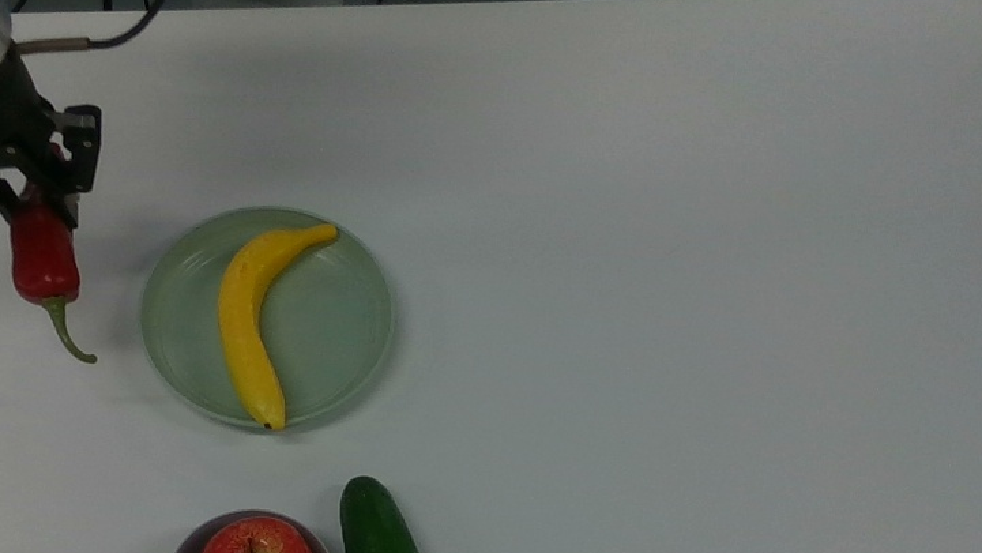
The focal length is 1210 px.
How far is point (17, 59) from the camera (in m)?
0.717
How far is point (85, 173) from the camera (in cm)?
80.0
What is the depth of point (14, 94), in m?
0.718
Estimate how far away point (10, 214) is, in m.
0.845
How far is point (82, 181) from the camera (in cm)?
80.8
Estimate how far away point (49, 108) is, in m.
0.764
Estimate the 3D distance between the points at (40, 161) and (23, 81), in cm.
8.0
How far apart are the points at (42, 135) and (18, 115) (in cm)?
3.4
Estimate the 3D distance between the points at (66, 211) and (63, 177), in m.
0.035
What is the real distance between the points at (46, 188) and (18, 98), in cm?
9.6
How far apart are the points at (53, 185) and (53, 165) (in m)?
0.018
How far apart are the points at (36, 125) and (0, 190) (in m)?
0.092
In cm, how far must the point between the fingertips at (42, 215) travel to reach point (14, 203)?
2.1
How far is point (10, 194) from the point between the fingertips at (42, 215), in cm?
2.7
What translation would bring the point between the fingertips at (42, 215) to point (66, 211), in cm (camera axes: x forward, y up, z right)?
-2.2, -0.1, 2.2
